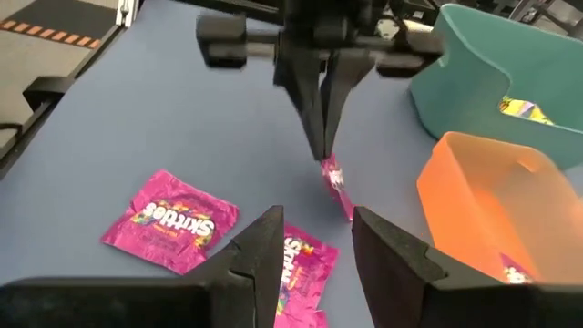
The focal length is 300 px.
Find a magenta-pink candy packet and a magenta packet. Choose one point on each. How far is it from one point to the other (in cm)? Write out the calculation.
Magenta-pink candy packet: at (331, 167), depth ≈ 23.1 cm
Magenta packet: at (175, 221), depth ≈ 23.1 cm
Gap in the image plane ≈ 12.9 cm
Depth gap = 23.1 - 23.1 = 0.0 cm
Distance = √(gap in the image plane² + depth gap²) = √(12.9² + 0.0²) = 12.9 cm
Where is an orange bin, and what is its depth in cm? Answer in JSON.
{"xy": [503, 209], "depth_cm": 33.5}
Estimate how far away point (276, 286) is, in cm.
8.5
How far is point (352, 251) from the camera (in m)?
0.261
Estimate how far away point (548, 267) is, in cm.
28.4
